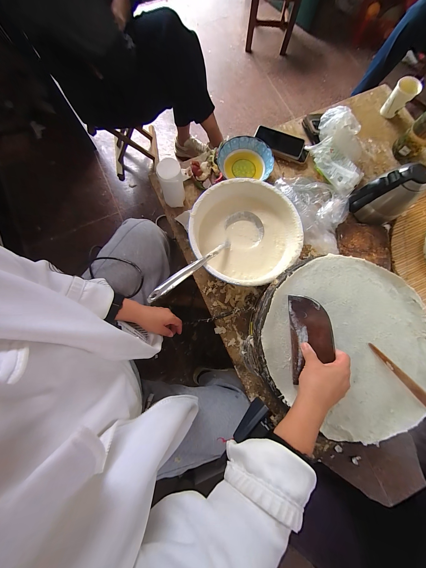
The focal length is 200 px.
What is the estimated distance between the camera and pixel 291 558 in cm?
82.7

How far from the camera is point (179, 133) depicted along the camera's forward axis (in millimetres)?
1033

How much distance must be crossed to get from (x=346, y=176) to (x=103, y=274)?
0.75 metres

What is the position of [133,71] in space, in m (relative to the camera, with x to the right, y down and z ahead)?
(-0.265, -0.710, 0.662)

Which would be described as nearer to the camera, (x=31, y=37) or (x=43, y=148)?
(x=31, y=37)

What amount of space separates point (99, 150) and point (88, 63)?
24.98 inches

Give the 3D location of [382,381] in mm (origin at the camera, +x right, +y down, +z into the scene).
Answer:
(335, 193, 393)

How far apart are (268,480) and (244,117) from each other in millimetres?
1647

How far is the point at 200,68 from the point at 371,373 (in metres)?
1.08

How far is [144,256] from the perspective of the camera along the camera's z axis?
47.9 centimetres

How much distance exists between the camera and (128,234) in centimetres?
47.5

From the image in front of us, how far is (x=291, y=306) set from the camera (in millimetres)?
420

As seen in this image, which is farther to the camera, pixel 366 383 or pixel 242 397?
pixel 242 397

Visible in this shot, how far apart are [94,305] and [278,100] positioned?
1.64 meters

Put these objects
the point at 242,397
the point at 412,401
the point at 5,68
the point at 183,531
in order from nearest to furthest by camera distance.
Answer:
the point at 183,531 < the point at 412,401 < the point at 242,397 < the point at 5,68

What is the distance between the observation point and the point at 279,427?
288 mm

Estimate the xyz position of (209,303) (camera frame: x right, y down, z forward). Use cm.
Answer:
(-1.0, 5.7, 57.3)

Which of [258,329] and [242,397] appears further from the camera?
[242,397]

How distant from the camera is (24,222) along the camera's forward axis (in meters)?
1.07

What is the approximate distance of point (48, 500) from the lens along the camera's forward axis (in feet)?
0.50

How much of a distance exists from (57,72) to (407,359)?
130.4 centimetres

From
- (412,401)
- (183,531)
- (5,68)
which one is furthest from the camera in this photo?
(5,68)

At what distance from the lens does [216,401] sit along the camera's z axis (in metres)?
0.51
